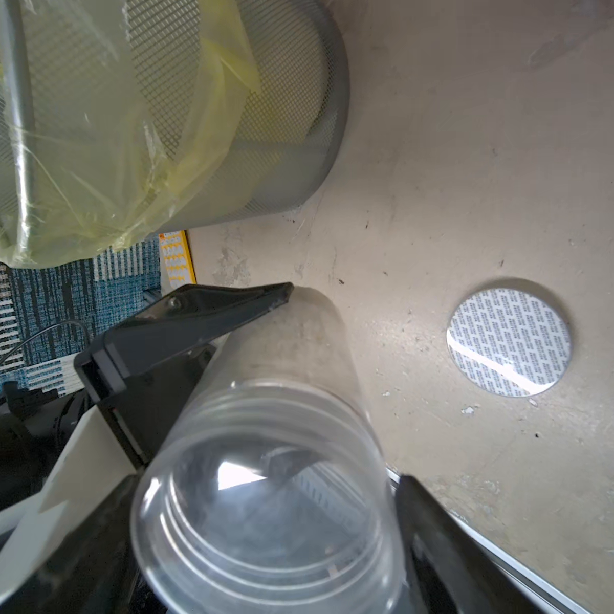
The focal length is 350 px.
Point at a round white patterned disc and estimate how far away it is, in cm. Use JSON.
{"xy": [509, 344], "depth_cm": 27.8}
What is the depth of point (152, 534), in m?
0.085
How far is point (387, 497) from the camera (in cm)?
8.2
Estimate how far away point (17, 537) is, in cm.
10.5
